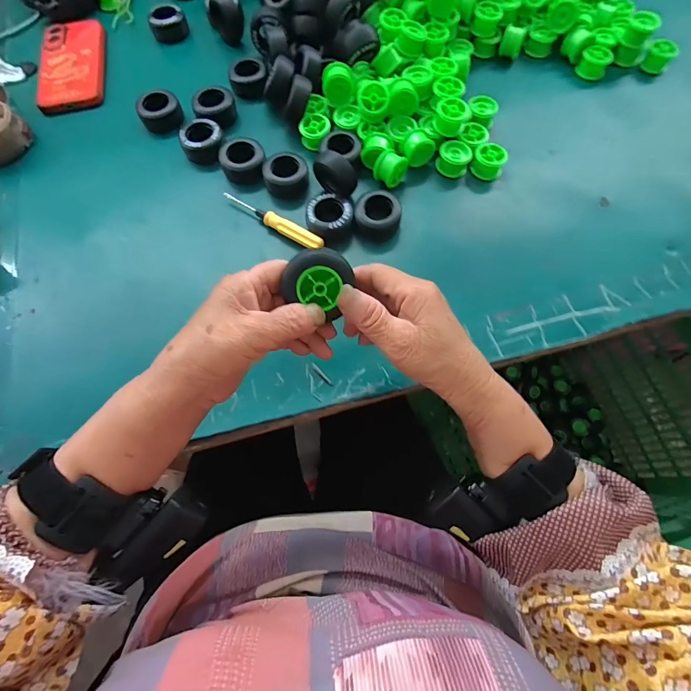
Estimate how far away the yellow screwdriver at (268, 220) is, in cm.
39.2
